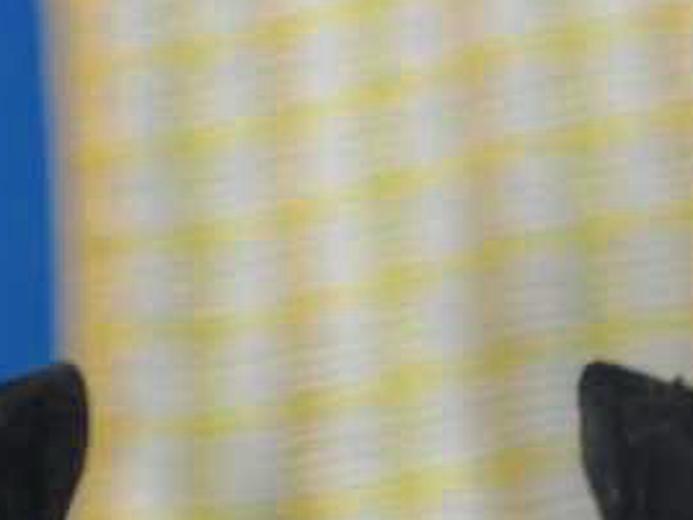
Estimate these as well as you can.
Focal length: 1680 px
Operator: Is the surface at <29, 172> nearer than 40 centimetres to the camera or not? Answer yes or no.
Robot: Yes
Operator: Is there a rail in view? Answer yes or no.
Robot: No
